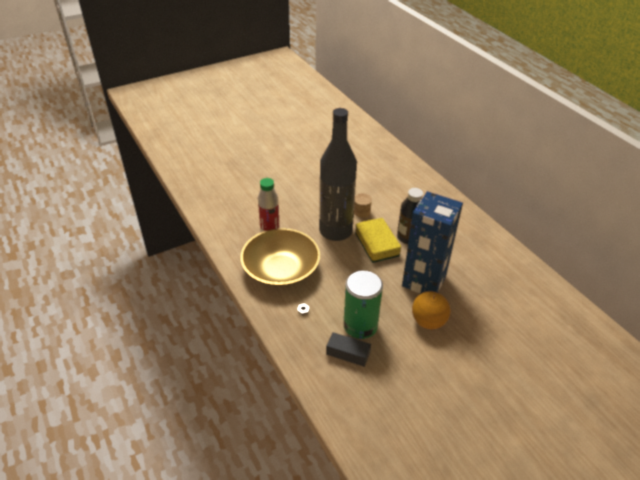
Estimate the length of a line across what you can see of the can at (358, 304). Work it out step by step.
Actual span ≈ 6.4 cm
Endpoints: (344, 303), (380, 306)
Apparent span = √((380 − 344)² + (306 − 303)²) = 36 px
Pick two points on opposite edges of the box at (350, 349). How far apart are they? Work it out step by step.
Actual span ≈ 7.5 cm
Endpoints: (328, 343), (368, 355)
Apparent span = √((368 − 328)² + (355 − 343)²) = 42 px
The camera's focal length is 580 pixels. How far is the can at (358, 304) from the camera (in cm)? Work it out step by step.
Depth = focal length × actual span / apparent span = 580 × 6.4 / 36 = 103.1 cm
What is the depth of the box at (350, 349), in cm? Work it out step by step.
Depth = focal length × actual span / apparent span = 580 × 7.5 / 42 = 103.6 cm
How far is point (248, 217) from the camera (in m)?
1.339
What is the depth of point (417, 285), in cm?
116.2
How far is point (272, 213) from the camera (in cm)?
124.8
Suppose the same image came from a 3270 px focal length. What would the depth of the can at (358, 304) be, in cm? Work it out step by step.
Depth = focal length × actual span / apparent span = 3270 × 6.4 / 36 = 581.3 cm
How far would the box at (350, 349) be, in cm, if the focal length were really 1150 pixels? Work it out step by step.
Depth = focal length × actual span / apparent span = 1150 × 7.5 / 42 = 205.4 cm
